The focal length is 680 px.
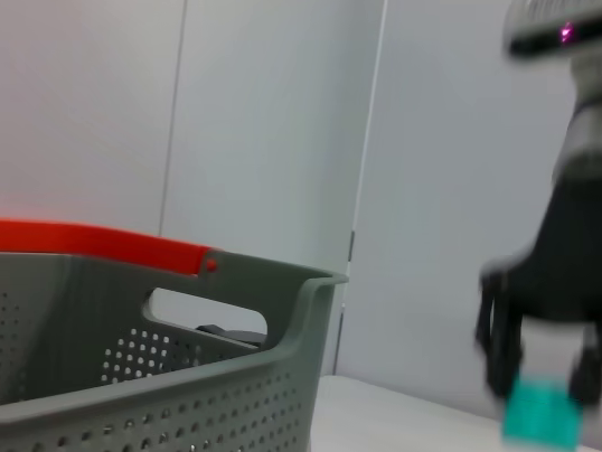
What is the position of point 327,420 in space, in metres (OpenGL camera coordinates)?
(0.029, -0.218, -0.762)

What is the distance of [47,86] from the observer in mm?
514

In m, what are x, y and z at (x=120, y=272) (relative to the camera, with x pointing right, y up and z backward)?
(-0.140, -0.036, -0.527)

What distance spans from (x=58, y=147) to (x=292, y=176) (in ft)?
1.111

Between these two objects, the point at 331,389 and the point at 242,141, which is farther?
the point at 331,389

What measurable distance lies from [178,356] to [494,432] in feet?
1.527

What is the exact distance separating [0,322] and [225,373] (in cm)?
26.4

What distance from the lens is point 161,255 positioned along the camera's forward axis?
0.516 meters

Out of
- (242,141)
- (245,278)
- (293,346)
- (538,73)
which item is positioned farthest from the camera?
(538,73)

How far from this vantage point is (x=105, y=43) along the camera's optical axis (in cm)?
55.3

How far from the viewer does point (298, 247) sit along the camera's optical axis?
85.6cm

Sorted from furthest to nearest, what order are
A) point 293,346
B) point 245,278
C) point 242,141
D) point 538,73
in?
1. point 538,73
2. point 242,141
3. point 245,278
4. point 293,346

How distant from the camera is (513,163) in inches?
34.44

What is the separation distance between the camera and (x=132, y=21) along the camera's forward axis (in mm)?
574

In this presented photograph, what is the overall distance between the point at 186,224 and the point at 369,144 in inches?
14.86

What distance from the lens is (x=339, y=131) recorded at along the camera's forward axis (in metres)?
0.900

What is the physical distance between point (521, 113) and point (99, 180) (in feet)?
1.798

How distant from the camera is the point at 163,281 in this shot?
0.514 meters

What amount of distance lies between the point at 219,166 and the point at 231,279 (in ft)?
0.786

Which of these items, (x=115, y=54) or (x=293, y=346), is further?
(x=115, y=54)

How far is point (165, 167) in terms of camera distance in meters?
0.632

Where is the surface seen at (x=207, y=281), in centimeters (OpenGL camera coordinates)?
(-6.8, -4.1, -49.7)

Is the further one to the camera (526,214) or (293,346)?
(526,214)
